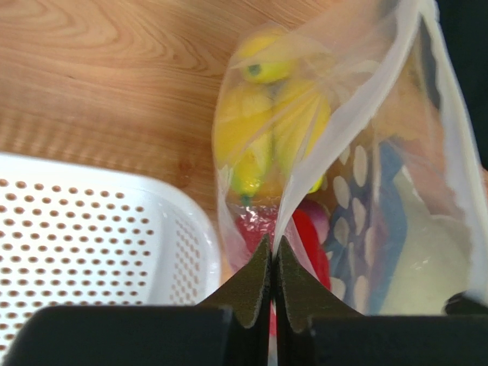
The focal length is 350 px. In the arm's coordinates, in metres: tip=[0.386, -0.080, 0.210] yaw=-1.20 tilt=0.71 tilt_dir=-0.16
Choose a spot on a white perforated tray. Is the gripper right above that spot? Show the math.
White perforated tray: pixel (53, 233)
Where the gripper would land: (191, 162)
Error right in the image ≈ -0.119 m
Error up in the image ≈ -0.051 m
Image right, in the arm's axes = (cos(yaw), sin(yaw)) = (cos(-1.20), sin(-1.20)) = (0.362, -0.932)
Image up, in the arm's axes = (-sin(yaw), cos(yaw)) = (0.932, 0.362)
Move = error right × image right + error up × image up = -0.119 × (0.362, -0.932) + (-0.051) × (0.932, 0.362) = (-0.091, 0.092) m
Goal = tip + move = (0.386, -0.080) + (-0.091, 0.092) = (0.295, 0.012) m
Distance to move = √((-0.091)² + 0.092²) = 0.129 m
Lined up (within 0.02 m)? 0.129 ≥ 0.02, so no
